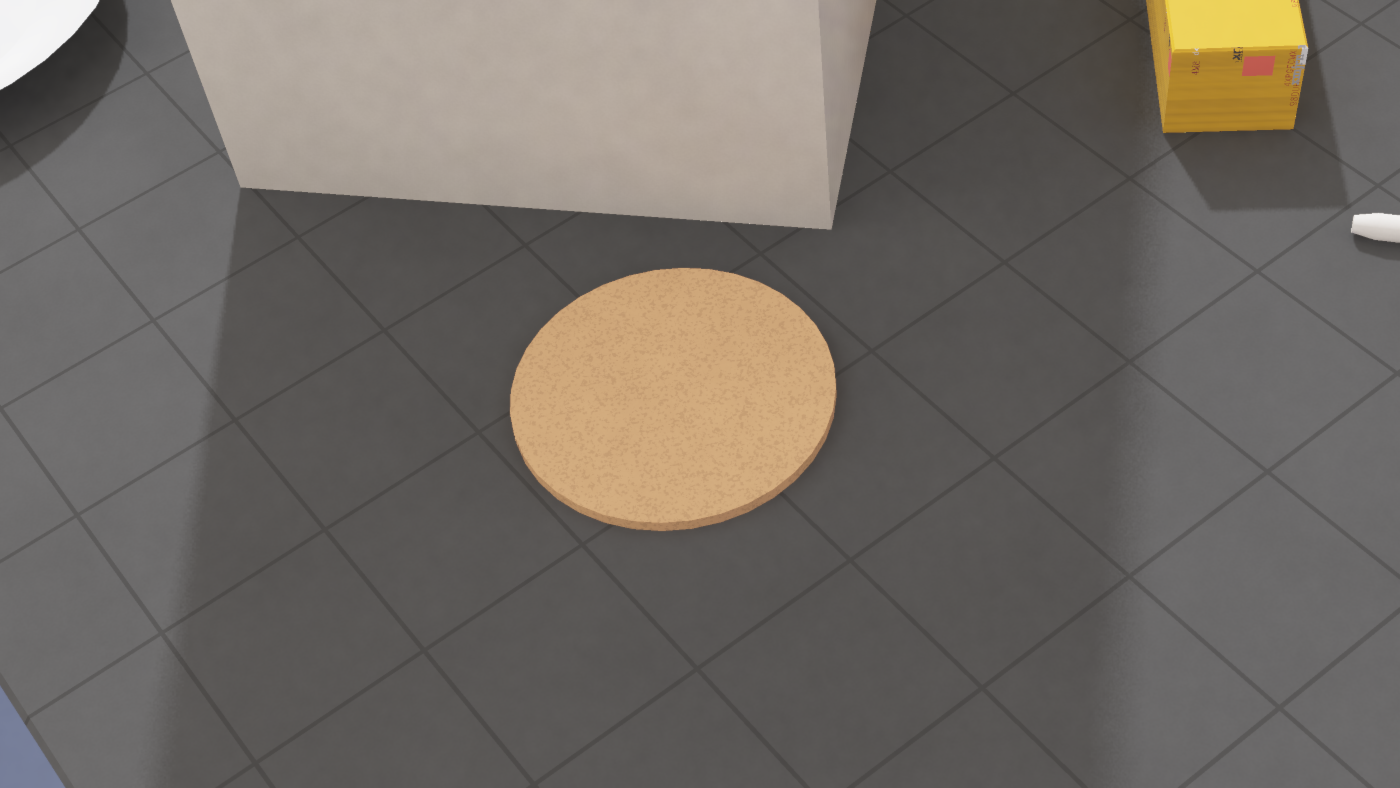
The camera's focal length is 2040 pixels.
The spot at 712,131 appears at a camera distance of 62.5 cm.
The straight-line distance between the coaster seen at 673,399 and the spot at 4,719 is 105.3 cm.
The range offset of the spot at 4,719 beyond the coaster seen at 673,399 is 89.5 cm.
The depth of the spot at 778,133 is 62.0 cm.
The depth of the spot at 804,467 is 58.9 cm.
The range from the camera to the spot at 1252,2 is 64.6 cm.
